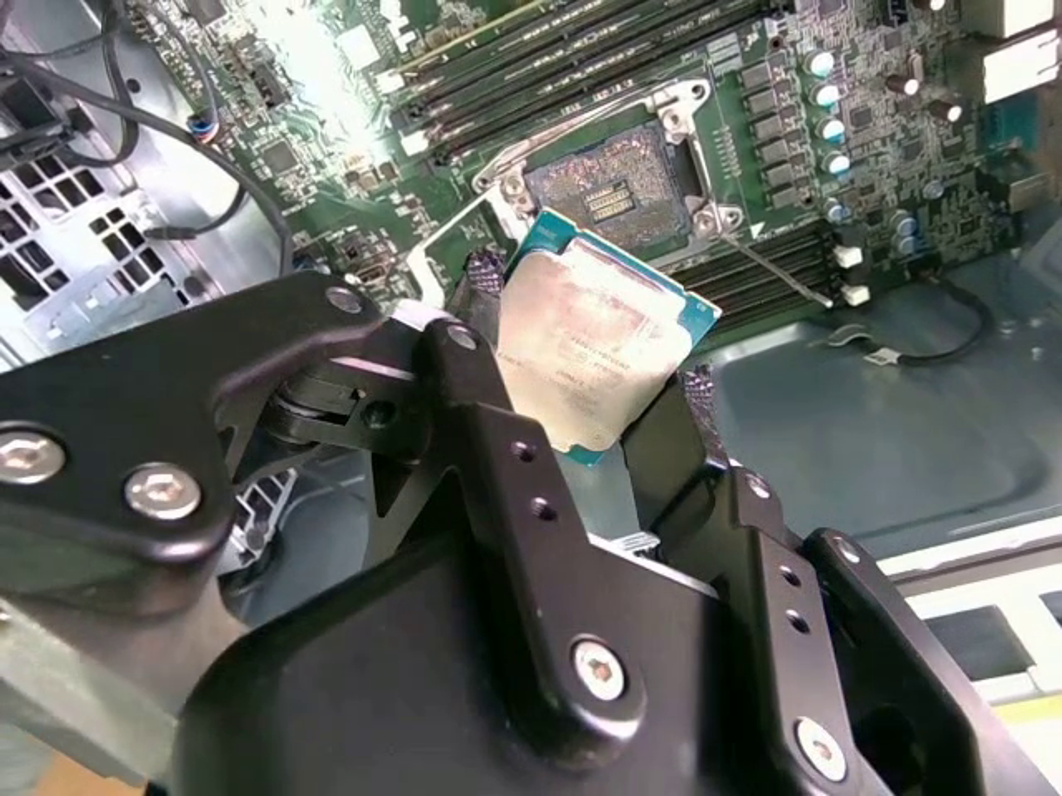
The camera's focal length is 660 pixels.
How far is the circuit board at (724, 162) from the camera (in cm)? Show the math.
Real size ≈ 31.5 cm
Endpoints: (239, 162), (993, 162)
Size in the image = 993 - 239 = 754 px
Depth = focal length · real size / size in the image = 660 · 31.5 / 754 = 27.6 cm
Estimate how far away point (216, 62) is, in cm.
25.6
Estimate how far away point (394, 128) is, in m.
0.252
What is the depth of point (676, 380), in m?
0.148
